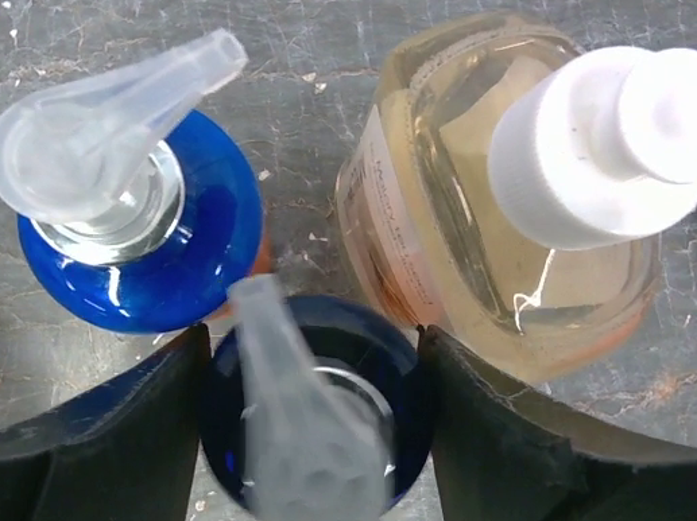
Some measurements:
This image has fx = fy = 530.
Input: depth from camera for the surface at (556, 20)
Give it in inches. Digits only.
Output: 11.0
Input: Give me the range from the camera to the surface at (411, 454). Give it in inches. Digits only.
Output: 4.8
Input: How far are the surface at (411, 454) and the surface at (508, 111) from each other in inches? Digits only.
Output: 3.1
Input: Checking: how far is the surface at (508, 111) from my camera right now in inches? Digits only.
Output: 4.3
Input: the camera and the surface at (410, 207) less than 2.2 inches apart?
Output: No
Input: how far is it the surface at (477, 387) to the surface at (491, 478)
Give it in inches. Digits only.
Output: 0.7
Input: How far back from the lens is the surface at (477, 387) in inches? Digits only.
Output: 3.9
